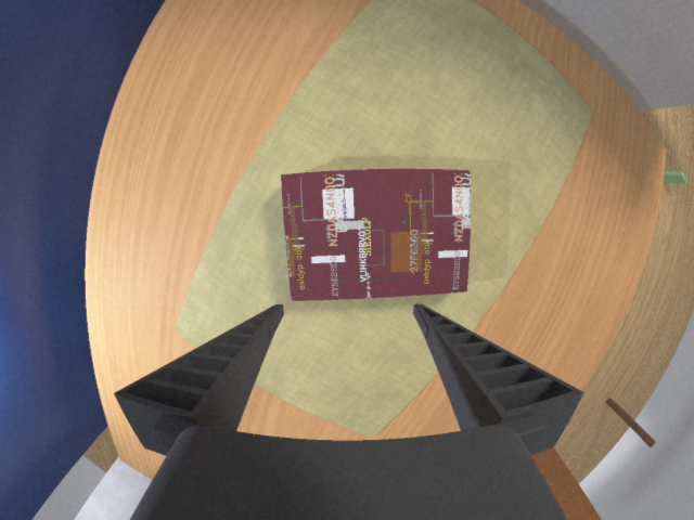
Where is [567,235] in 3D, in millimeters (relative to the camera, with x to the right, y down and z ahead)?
(288, -32, 275)

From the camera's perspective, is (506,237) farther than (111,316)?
No

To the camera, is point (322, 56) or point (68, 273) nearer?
point (322, 56)

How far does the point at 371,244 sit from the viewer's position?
0.251 m

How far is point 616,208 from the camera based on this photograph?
264mm

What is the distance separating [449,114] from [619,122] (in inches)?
12.71

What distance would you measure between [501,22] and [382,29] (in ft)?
0.537

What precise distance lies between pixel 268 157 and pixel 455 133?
19.6 centimetres

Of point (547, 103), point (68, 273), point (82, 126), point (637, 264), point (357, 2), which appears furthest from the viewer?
point (68, 273)

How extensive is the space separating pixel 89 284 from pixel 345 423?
0.447m

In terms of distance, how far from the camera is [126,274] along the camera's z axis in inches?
11.40

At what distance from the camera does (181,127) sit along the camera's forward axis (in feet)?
0.817

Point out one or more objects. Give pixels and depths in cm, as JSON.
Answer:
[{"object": "book", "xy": [376, 233], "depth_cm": 24.8}]

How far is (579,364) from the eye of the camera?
1.061ft

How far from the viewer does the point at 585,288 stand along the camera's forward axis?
29.2 cm

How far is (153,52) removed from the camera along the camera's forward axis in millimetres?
221

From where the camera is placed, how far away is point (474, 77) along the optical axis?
0.234 meters

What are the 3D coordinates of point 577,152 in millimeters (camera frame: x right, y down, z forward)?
(301, -141, 247)
